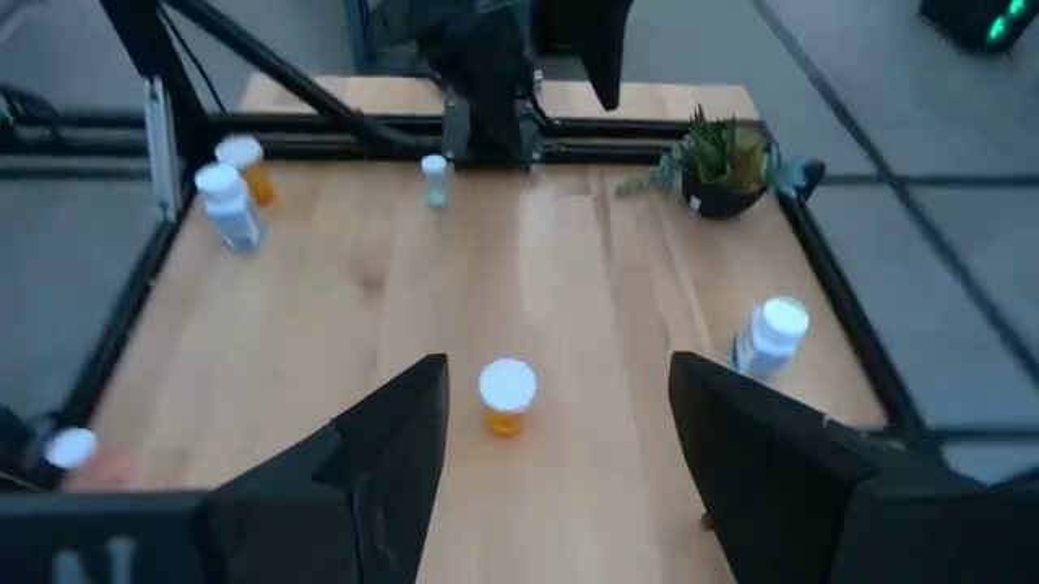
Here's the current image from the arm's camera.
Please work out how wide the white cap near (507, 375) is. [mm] 45 millimeters
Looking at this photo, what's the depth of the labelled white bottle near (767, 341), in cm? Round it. 45 centimeters
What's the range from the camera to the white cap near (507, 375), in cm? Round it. 42 centimeters
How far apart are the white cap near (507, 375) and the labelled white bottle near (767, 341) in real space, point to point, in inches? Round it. 9 inches
